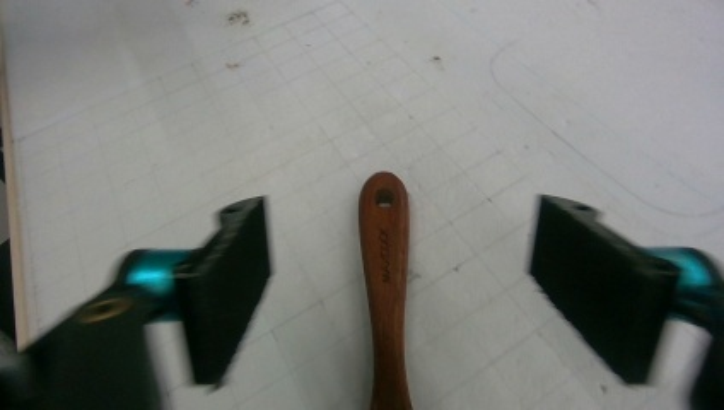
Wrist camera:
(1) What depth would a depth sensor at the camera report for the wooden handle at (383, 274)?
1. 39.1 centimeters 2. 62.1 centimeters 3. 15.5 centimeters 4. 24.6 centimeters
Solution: 3
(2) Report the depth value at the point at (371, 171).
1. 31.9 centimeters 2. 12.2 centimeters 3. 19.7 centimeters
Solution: 3
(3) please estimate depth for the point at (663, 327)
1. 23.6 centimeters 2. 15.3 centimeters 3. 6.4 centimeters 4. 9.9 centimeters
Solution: 3
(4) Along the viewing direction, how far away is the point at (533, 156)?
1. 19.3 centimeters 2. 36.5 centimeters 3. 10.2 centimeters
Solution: 1
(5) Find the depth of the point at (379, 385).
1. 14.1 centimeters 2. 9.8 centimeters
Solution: 1
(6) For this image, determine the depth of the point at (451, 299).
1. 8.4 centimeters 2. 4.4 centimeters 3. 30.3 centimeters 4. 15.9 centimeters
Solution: 4
